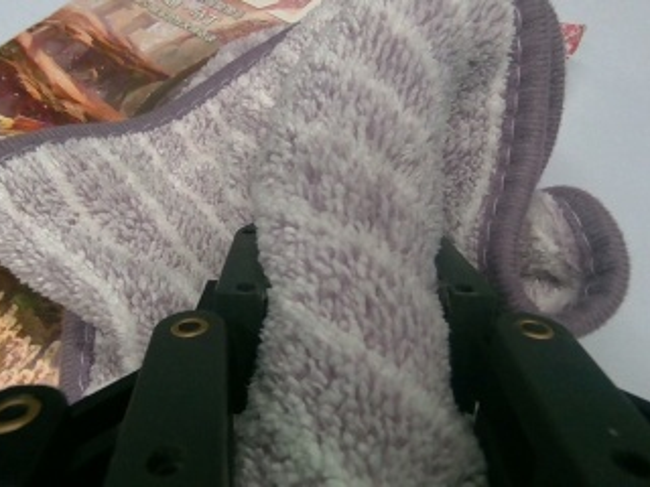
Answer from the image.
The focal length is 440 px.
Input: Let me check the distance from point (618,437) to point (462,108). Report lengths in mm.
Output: 77 mm
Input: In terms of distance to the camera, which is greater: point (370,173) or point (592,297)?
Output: Point (592,297)
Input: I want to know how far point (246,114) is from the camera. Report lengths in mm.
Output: 116 mm
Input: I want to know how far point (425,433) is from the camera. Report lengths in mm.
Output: 64 mm
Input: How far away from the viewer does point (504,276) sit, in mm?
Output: 101 mm
